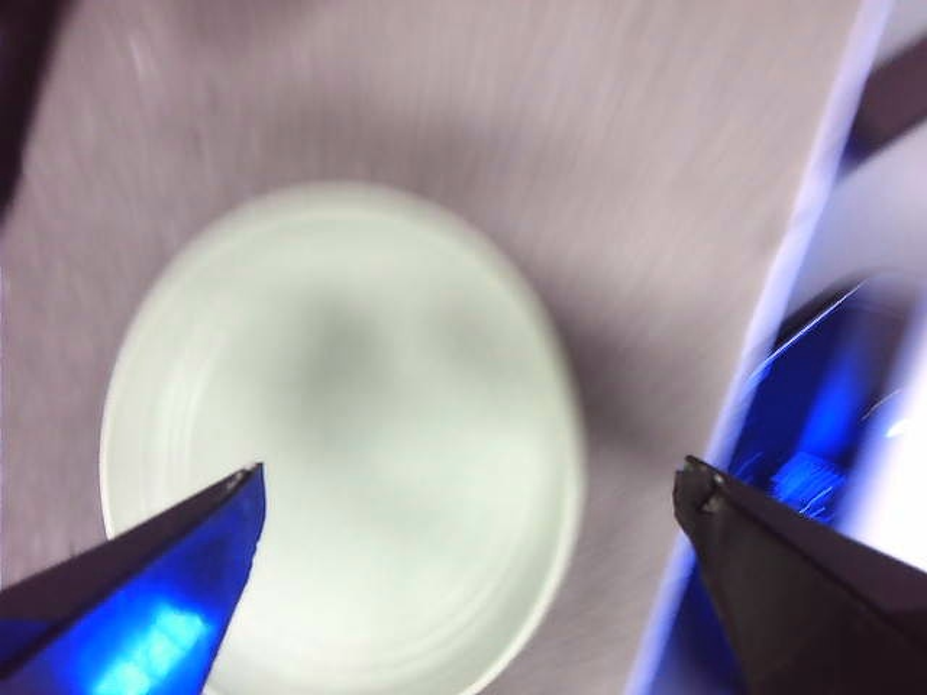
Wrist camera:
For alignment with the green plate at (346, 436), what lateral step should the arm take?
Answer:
Left by 5.3 centimeters
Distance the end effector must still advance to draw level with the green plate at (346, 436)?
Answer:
12.7 centimeters
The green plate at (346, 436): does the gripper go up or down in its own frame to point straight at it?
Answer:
Down
